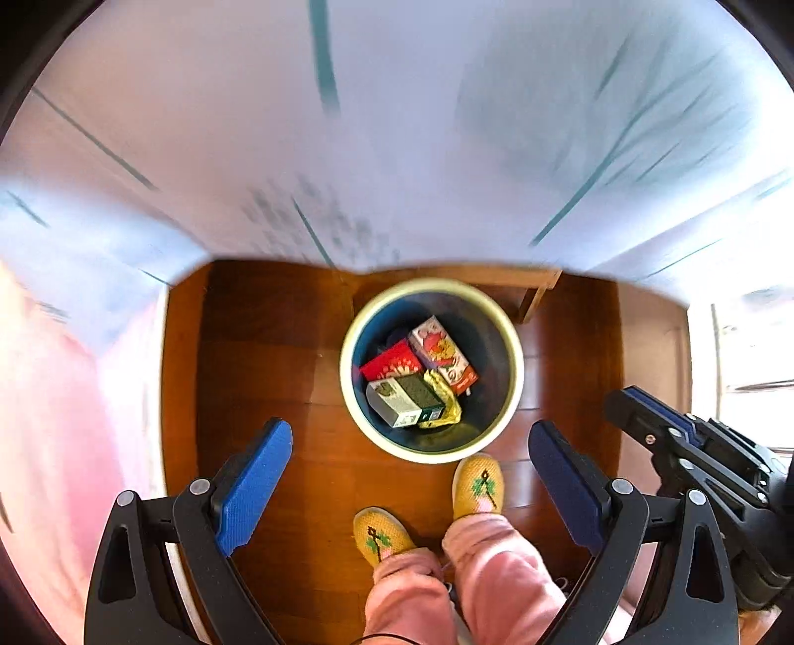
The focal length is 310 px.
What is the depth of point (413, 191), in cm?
9.3
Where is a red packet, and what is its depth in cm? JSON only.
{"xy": [391, 359], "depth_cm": 45.1}
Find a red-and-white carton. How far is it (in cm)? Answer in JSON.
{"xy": [443, 355], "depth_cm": 47.5}
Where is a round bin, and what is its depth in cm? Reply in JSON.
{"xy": [513, 347], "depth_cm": 39.3}
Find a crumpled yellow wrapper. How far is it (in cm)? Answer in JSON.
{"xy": [445, 395], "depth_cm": 46.4}
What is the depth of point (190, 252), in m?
0.129
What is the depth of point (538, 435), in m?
0.096
